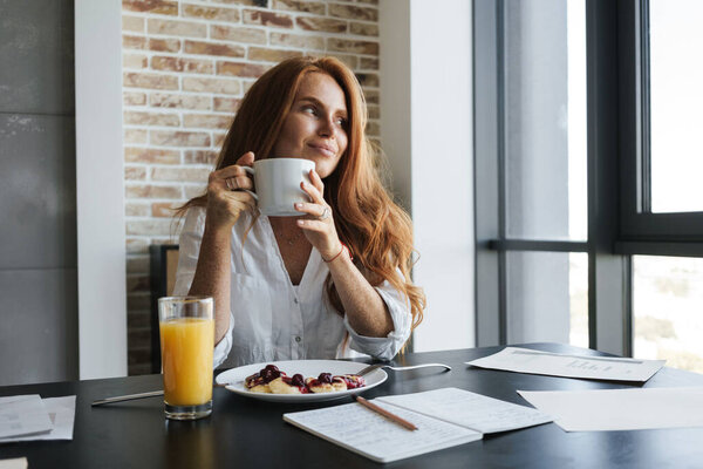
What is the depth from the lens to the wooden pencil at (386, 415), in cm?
85.2
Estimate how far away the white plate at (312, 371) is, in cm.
110.2
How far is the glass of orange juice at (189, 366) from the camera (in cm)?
89.5
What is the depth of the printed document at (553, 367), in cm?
120.9
